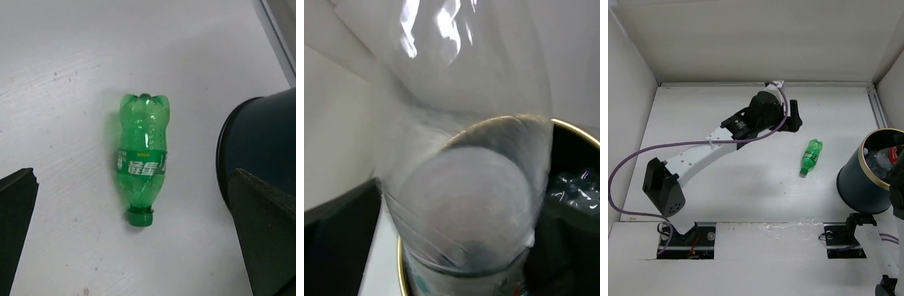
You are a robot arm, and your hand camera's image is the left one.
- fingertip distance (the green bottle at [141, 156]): 213 millimeters.
